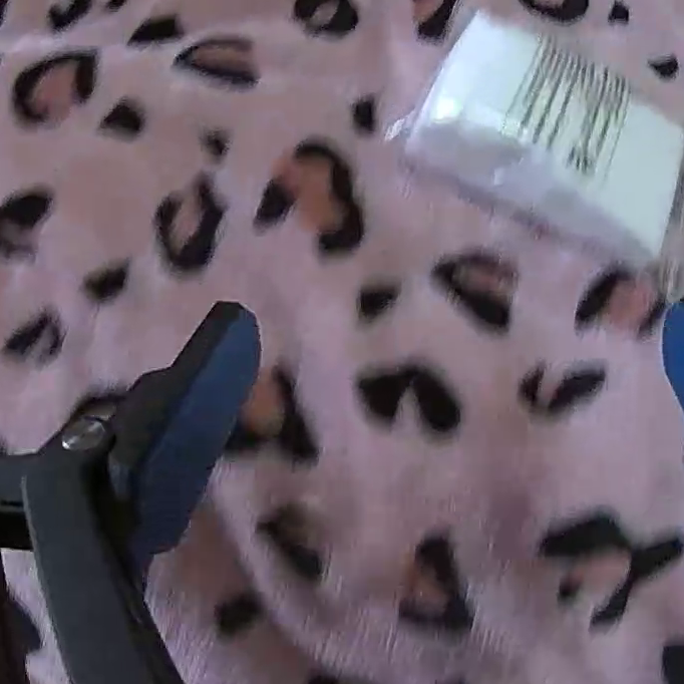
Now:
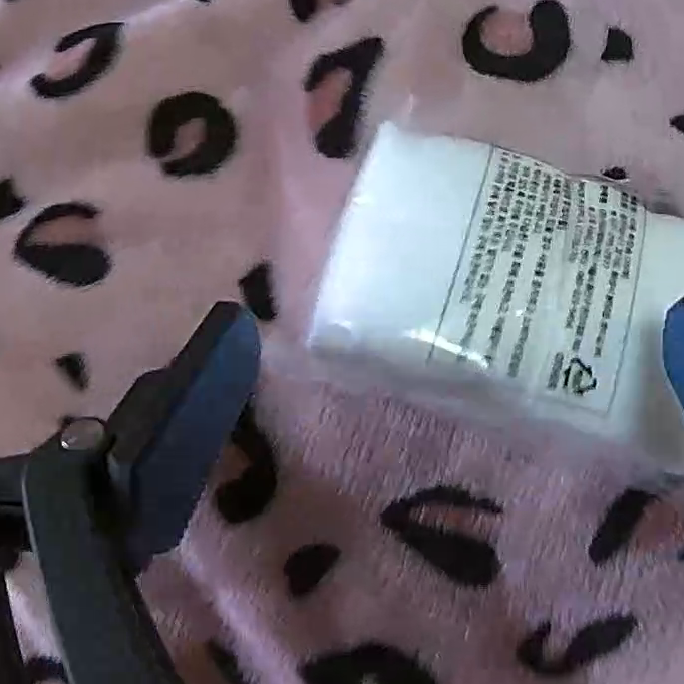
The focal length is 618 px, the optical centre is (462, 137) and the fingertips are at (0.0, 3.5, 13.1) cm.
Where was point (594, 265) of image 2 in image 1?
[597, 108]
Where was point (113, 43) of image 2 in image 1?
out of view
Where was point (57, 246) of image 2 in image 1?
[215, 63]
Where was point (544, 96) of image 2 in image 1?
[568, 31]
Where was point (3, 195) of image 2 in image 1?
[167, 25]
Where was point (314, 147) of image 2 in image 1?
[416, 32]
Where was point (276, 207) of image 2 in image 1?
[384, 65]
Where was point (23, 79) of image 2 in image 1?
out of view
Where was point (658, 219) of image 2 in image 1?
[637, 101]
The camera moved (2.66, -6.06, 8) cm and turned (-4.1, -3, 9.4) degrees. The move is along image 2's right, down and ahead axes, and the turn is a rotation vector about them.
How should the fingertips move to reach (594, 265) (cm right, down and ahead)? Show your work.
Same point in image 1: (597, 108)
Lens distortion: small
Without the rotation = (597, 108) rotated by (4.1, 3, -9.4) degrees = (622, 38)
Shift in y = 38 - 265 = -227 px
Pixels from centre = 38 - 137 = -99 px
Depth = (focal length * move down - pixels from centre * move ahead) / shift = (618 * (-6.06) - (-99) * 8) / (-227) = (-3745.08 - (-792)) / (-227) = -2953.08 / (-227) = 13.0 cm
Right of the camera ≈ 2.9 cm
Down from the camera ≈ 2.8 cm
From the fingertips = (right, down, depth) - fingertips = (2.9, 2.8, 13.0) - (0.0, 3.5, 13.1) = (2.9, -0.7, -0.1) cm
If I closed now, would that point be between the fingertips? maybe
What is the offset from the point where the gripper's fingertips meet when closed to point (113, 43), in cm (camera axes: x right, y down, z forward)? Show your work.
Same point in image 1: out of view, so can't triangulate
Depth ≈ 17.1 cm
Right of the camera ≈ -11.0 cm
Down from the camera ≈ -3.0 cm
From the fingertips = (right, down, depth) - fingertips = (-11.0, -3.0, 17.1) - (0.0, 3.5, 13.1) = (-11.0, -6.5, 4.0) cm
If I closed now, would that point be between the fingertips? no
